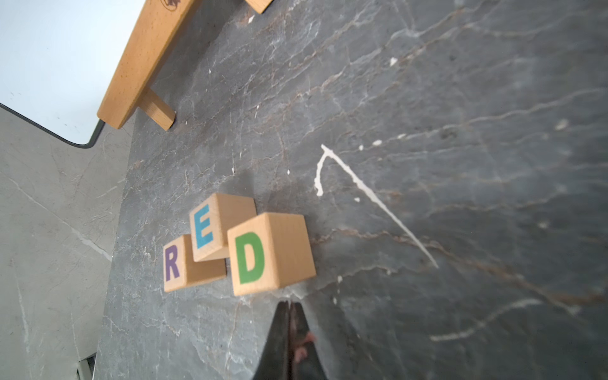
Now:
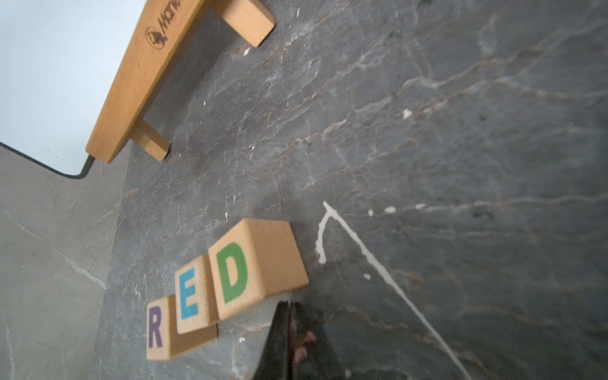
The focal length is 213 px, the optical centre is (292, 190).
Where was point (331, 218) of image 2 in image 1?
[327, 158]
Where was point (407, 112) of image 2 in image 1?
[393, 60]
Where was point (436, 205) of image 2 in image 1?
[414, 133]
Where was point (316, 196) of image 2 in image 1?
[315, 140]
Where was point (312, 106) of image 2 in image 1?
[312, 63]
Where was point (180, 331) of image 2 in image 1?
[196, 259]
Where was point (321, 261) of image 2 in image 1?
[319, 194]
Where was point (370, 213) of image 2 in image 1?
[361, 147]
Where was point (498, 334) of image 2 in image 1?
[455, 223]
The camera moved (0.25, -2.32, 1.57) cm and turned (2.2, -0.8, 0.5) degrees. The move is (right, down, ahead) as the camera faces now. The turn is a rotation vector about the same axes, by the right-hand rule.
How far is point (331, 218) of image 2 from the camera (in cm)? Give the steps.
Match in image 1: (327, 158)
Lens distortion: small
Corrected for the turn = (327, 158) rotated by (-2.2, 0.8, -0.5) degrees = (330, 166)
Shift in y = 166 - 218 = -52 px
Pixels from centre = 166 - 190 = -24 px
Depth = (focal length * move down - pixels from centre * move ahead) / shift = (213 * (-2.32) - (-24) * 1.57) / (-52) = (-494.16 - (-37.68)) / (-52) = -456.48 / (-52) = 8.8 cm
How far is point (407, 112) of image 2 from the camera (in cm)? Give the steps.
Match in image 1: (393, 60)
Lens distortion: small, but non-square pixels can throw off triangulation
Estimated depth: about 8.1 cm
